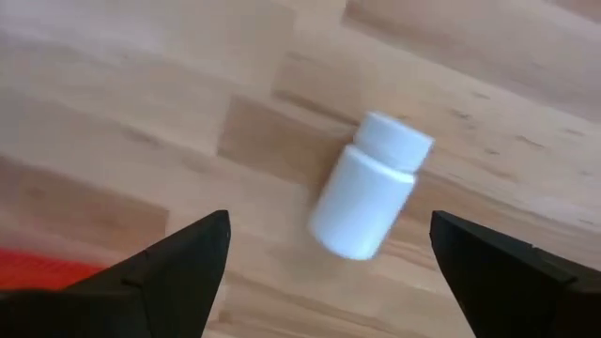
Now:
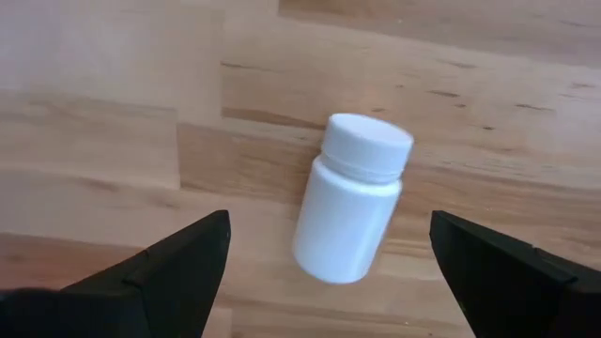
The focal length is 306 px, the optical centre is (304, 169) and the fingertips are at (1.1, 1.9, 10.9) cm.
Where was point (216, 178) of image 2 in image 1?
[251, 152]
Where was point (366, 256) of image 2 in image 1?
[377, 238]
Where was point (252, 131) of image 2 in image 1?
[295, 116]
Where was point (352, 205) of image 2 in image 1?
[376, 184]
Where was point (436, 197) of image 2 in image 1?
[438, 205]
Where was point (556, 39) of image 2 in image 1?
[556, 89]
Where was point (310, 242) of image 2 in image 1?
[330, 216]
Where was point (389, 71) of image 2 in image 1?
[418, 86]
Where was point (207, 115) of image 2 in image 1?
[260, 94]
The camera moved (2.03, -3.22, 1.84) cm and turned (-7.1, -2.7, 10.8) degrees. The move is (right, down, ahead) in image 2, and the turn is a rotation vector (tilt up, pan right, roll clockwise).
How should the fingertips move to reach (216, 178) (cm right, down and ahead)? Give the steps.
In image 1: (251, 152)
Lens distortion: small
Without the rotation = (251, 152) rotated by (7.1, 2.7, -10.8) degrees = (259, 123)
Disparity in y = 123 - 178 = -55 px
Pixels from centre = 123 - 169 = -46 px
Depth = (focal length * move down - pixels from centre * move ahead) / disparity = (306 * (-3.22) - (-46) * 1.84) / (-55) = (-985.32 - (-84.64)) / (-55) = -900.68 / (-55) = 16.4 cm
Right of the camera = (x - centre x) * depth / focal length = (216 - 304) * 16.4 / 306 = -4.7 cm
Down from the camera = (y - centre y) * depth / focal length = (178 - 169) * 16.4 / 306 = 0.5 cm
Offset = (right, down, depth) - fingertips = (-4.7, 0.5, 16.4) - (1.1, 1.9, 10.9) = (-5.8, -1.4, 5.5) cm
Would closing now pinch that exact spot? no
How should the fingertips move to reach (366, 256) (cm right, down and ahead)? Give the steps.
In image 1: (377, 238)
Lens distortion: small
Without the rotation = (377, 238) rotated by (7.1, 2.7, -10.8) degrees = (399, 184)
Disparity in y = 184 - 256 = -72 px
Pixels from centre = 184 - 169 = 15 px
Depth = (focal length * move down - pixels from centre * move ahead) / disparity = (306 * (-3.22) - 15 * 1.84) / (-72) = (-985.32 - 27.6) / (-72) = -1012.92 / (-72) = 14.1 cm
Right of the camera = (x - centre x) * depth / focal length = (366 - 304) * 14.1 / 306 = 2.9 cm
Down from the camera = (y - centre y) * depth / focal length = (256 - 169) * 14.1 / 306 = 4.0 cm
Offset = (right, down, depth) - fingertips = (2.9, 4.0, 14.1) - (1.1, 1.9, 10.9) = (1.8, 2.1, 3.2) cm
Would closing now pinch that exact spot? no
